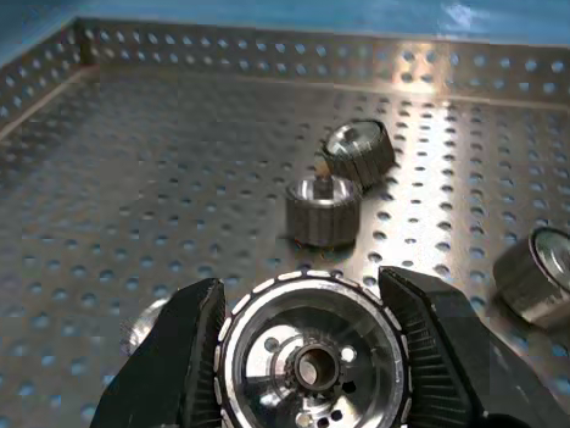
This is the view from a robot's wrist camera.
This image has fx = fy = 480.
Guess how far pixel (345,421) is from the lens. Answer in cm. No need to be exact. About 8 centimeters.
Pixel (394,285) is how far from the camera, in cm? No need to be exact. About 9 centimeters.
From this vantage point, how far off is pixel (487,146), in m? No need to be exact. About 0.29 meters.
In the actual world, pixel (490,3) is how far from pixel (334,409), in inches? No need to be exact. About 18 inches.
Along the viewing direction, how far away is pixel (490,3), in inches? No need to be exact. About 18 inches.
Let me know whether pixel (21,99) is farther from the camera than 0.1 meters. Yes.
